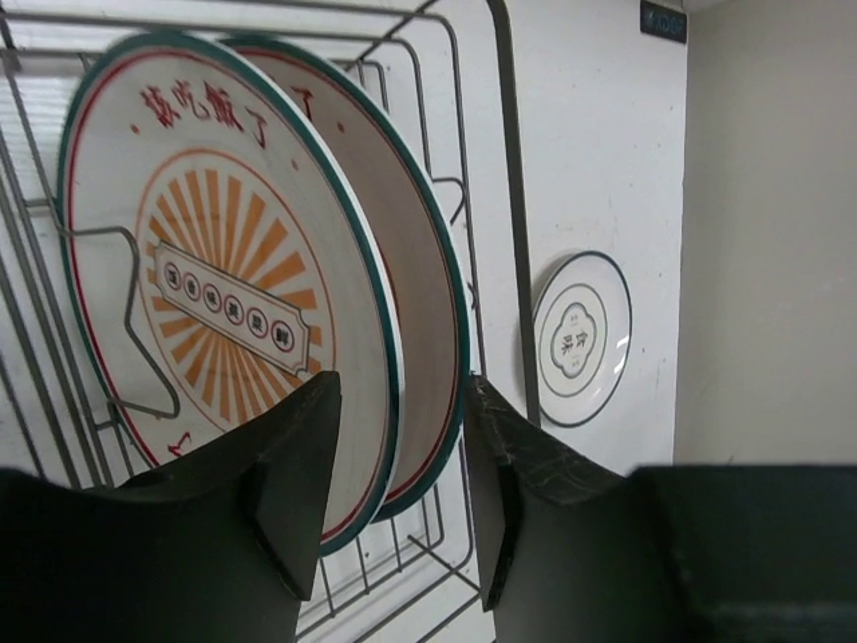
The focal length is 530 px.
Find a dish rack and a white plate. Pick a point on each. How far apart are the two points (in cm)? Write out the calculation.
Dish rack: at (411, 559), depth ≈ 44.2 cm
White plate: at (584, 302), depth ≈ 54.7 cm
Difference in the image plane ≈ 28.5 cm
Depth difference = 54.7 - 44.2 = 10.5 cm
Straight-line distance = √(difference in the image plane² + depth difference²) = √(28.5² + 10.5²) = 30.4 cm
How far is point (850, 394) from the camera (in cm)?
62.5
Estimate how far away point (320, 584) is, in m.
0.385
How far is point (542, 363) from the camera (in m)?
0.514
